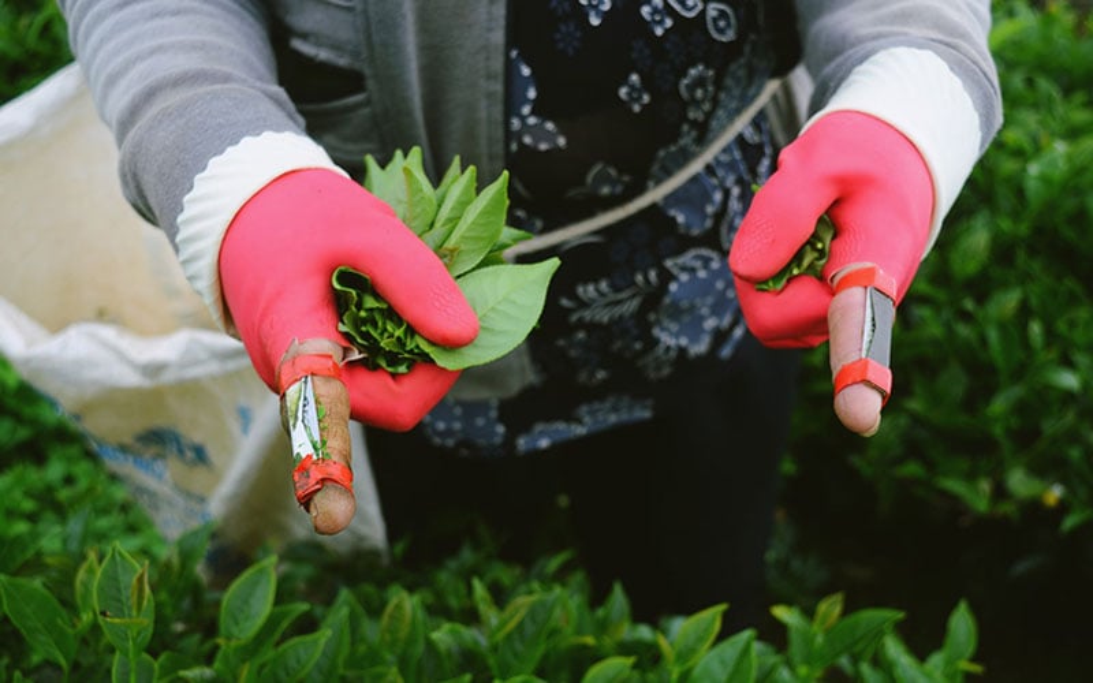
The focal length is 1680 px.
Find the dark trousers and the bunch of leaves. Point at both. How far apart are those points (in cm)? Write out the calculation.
Dark trousers: at (622, 493), depth ~ 144.9 cm
Bunch of leaves: at (463, 257), depth ~ 98.0 cm
Difference in the image plane ~ 21.4 cm
Depth difference = 144.9 - 98.0 = 46.9 cm
Total distance = sqrt(difference in the image plane**2 + depth difference**2) = sqrt(21.4**2 + 46.9**2) = 51.6 cm
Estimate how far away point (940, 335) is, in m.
1.778
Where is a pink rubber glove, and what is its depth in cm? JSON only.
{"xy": [305, 298], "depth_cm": 91.8}
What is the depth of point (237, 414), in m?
1.353
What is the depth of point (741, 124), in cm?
120.8
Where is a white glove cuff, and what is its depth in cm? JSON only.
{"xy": [918, 115], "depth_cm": 99.8}
